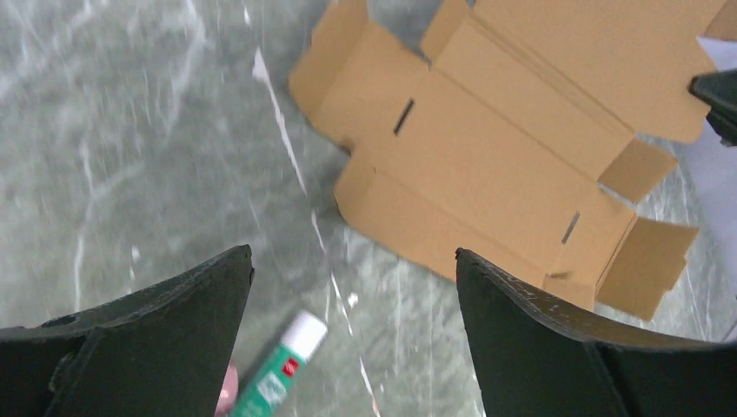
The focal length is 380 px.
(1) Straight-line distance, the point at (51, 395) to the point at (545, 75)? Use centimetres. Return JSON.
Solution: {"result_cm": 32.5}
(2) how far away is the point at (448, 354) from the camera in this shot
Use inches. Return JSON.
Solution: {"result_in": 10.8}
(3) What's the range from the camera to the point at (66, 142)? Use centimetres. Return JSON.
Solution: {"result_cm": 18.7}
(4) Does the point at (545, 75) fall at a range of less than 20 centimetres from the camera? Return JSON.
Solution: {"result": false}
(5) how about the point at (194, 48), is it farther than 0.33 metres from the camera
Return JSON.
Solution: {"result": false}
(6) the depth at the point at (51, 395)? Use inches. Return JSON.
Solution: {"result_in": 2.2}
